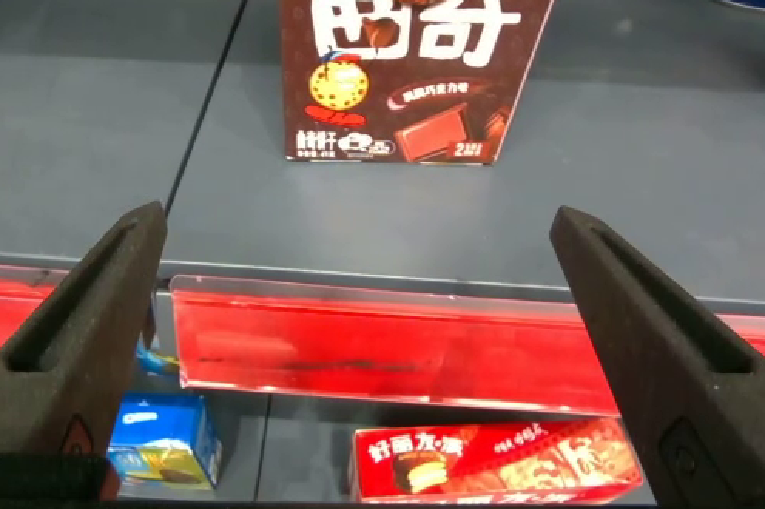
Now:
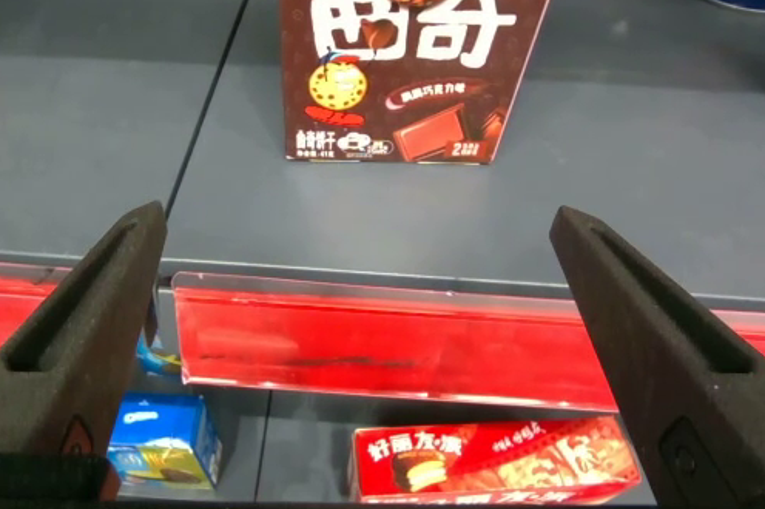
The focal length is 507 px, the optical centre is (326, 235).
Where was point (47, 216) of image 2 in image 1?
[43, 217]
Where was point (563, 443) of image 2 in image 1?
[565, 444]
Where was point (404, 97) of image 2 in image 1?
[406, 97]
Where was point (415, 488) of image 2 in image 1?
[416, 489]
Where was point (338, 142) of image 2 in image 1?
[339, 142]
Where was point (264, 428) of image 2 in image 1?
[264, 428]
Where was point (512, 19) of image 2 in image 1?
[517, 17]
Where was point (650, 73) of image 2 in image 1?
[654, 72]
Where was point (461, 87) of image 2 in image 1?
[464, 86]
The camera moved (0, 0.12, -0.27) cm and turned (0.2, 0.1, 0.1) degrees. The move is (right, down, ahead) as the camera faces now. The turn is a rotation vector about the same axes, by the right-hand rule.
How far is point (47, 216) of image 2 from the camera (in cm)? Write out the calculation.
Match in image 1: (43, 217)
Lens distortion: small
With the camera's turn undone = (43, 217) rotated by (-0.2, -0.1, -0.1) degrees = (42, 219)
Disparity in x = 42 - 47 = -5 px, too small to triangulate
Estimated depth ≈ 20.2 cm
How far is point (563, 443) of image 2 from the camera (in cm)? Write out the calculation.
Match in image 1: (565, 444)
Lens distortion: small
With the camera's turn undone = (565, 444) rotated by (-0.2, -0.1, -0.1) degrees = (565, 445)
Disparity in x = 565 - 563 = 2 px, too small to triangulate
Estimated depth ≈ 43.4 cm
